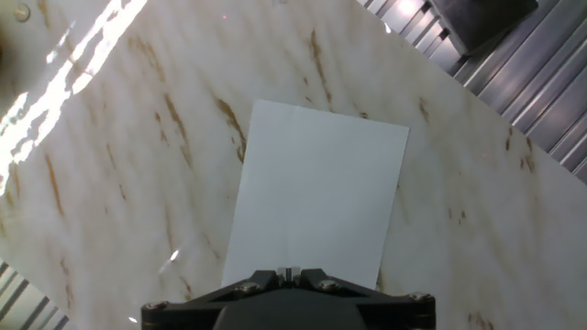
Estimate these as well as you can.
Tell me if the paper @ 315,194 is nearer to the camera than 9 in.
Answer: Nope.
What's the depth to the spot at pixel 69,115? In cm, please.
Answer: 58.3 cm.
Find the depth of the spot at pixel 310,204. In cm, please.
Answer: 56.3 cm.
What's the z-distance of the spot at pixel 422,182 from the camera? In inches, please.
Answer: 21.6 in.
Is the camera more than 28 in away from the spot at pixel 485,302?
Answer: Nope.
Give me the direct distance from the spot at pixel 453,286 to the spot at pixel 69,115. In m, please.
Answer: 0.577 m.
